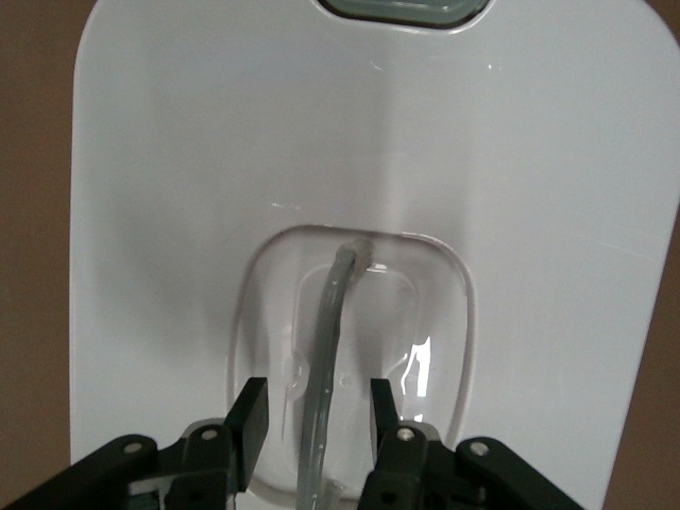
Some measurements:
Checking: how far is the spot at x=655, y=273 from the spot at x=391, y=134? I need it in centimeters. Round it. 12 centimeters
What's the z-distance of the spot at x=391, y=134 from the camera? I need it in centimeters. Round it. 15 centimeters
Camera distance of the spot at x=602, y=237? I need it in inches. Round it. 6 inches
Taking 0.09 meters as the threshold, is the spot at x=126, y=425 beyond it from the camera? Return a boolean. True
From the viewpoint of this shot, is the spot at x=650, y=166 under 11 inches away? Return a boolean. True
